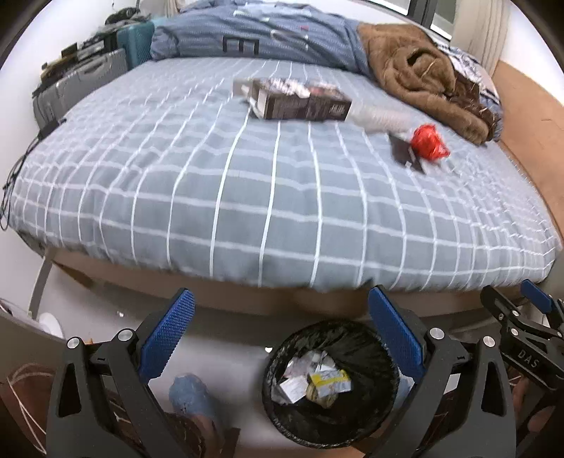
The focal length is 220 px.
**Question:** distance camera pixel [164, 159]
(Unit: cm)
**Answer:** 22cm

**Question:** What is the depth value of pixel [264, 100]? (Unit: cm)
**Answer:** 27cm

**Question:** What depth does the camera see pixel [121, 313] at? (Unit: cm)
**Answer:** 57cm

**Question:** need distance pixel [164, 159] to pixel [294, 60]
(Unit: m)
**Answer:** 0.79m

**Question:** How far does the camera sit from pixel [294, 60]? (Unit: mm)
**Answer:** 680mm

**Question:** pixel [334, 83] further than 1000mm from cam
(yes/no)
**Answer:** no

